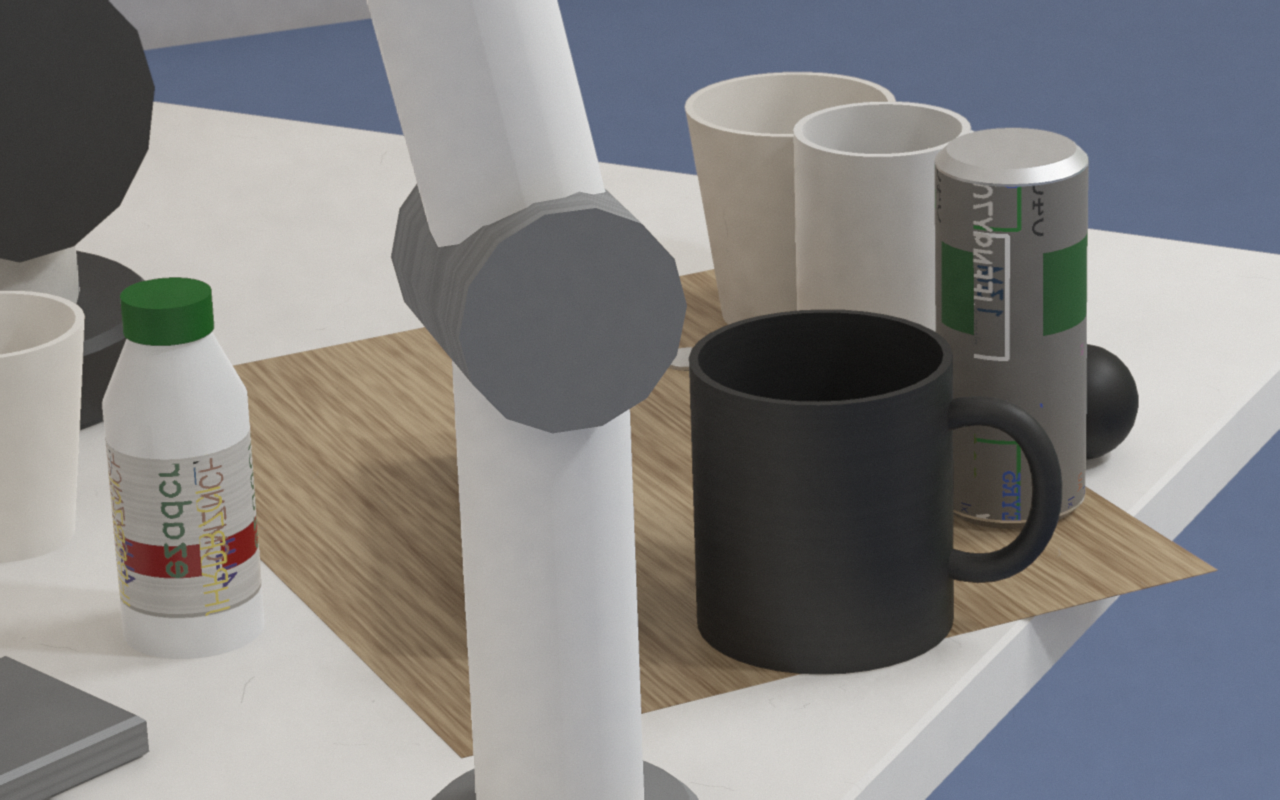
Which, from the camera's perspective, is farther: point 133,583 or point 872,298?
point 872,298

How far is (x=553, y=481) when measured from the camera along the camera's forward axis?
1079 mm

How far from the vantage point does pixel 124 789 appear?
4.067 ft

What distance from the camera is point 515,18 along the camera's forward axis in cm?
103.0

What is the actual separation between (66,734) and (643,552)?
0.241 m

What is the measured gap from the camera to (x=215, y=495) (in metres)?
1.309

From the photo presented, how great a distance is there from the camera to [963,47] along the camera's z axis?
486.3cm

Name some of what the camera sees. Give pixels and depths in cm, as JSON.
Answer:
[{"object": "mug", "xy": [839, 490], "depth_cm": 127.4}, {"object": "can", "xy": [1014, 308], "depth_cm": 136.6}]

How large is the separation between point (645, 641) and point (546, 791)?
0.215 m

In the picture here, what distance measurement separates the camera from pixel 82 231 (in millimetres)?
1504

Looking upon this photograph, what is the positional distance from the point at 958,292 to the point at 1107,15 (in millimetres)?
3654

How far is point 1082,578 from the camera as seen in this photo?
1.361m

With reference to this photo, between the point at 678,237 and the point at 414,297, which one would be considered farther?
the point at 678,237

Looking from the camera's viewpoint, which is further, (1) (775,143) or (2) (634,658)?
(1) (775,143)

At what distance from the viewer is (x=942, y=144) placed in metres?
1.525

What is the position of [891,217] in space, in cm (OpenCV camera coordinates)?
(9.4, -6.8, 148.1)

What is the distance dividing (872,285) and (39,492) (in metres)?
0.322

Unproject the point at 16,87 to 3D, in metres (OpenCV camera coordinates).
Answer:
(-0.231, -0.116, 1.467)
